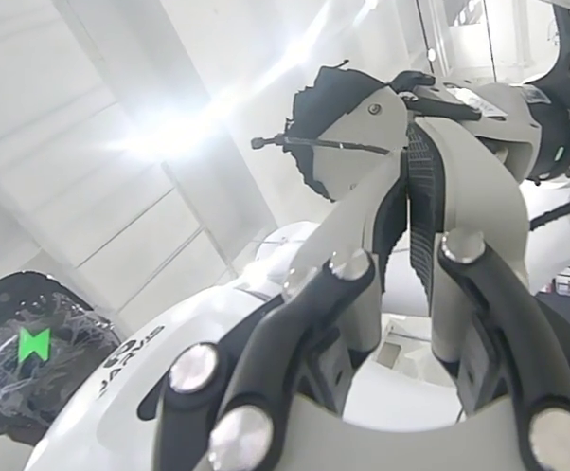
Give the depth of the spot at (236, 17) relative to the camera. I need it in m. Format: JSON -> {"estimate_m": 4.951}
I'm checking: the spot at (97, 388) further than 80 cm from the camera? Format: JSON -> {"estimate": false}
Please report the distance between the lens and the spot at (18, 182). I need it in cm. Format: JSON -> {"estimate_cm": 459.0}
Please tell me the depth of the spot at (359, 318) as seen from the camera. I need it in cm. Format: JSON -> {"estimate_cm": 8.7}
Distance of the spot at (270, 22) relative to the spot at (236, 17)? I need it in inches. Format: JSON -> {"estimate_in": 18.3}
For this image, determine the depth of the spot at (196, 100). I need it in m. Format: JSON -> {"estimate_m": 5.205}
